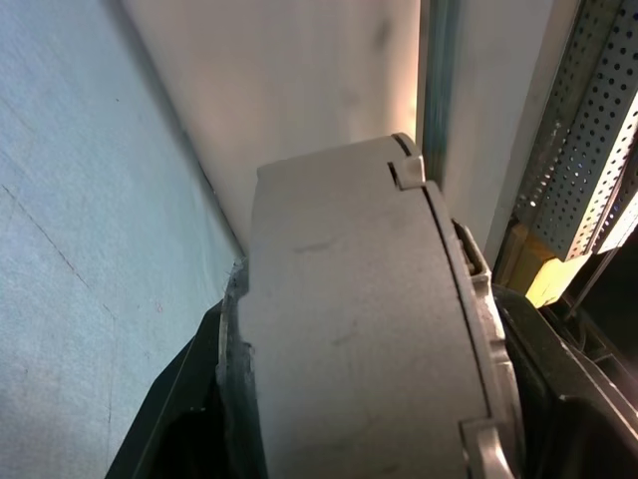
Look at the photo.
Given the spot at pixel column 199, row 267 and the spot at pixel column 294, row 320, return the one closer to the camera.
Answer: The spot at pixel column 294, row 320
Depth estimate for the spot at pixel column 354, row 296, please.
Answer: Around 6.5 centimetres
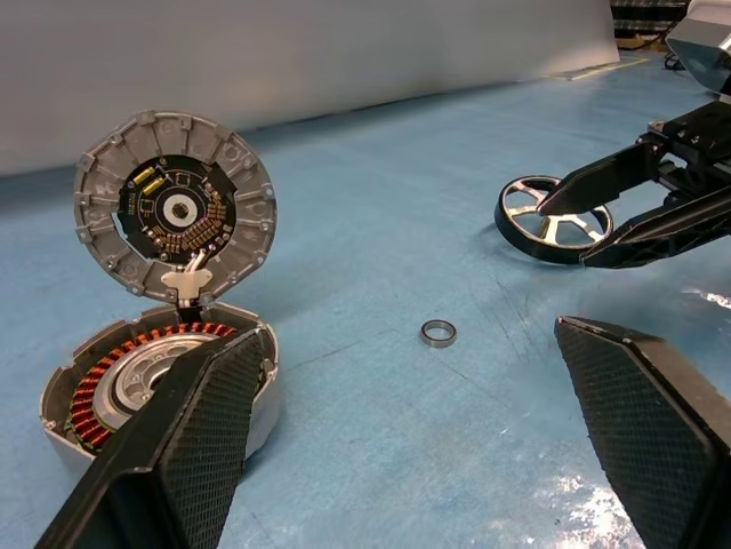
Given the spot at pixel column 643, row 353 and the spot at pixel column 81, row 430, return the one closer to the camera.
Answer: The spot at pixel column 643, row 353
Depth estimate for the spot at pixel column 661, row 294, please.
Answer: Around 26.8 centimetres
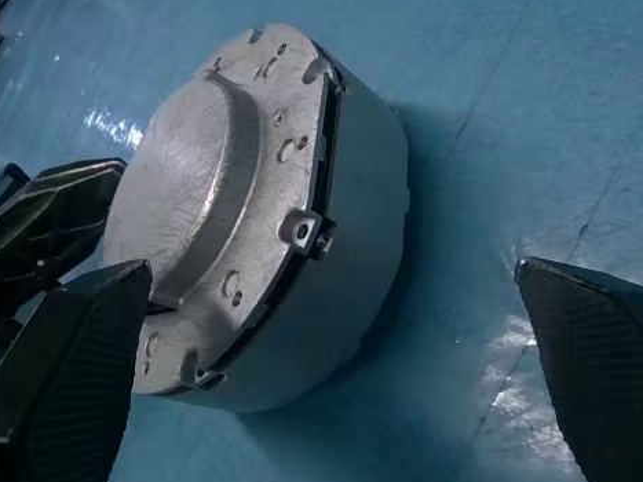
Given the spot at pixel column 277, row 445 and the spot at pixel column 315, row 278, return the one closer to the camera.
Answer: The spot at pixel column 315, row 278
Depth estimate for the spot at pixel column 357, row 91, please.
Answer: Around 12.3 centimetres
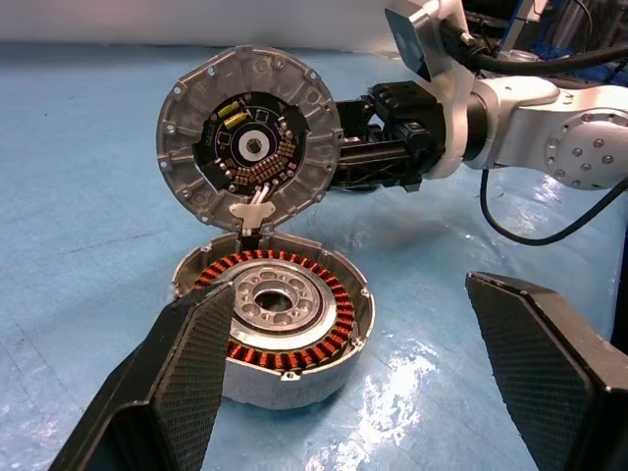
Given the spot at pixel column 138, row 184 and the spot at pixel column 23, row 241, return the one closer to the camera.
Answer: The spot at pixel column 23, row 241
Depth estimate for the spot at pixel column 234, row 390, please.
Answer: Around 14.3 centimetres
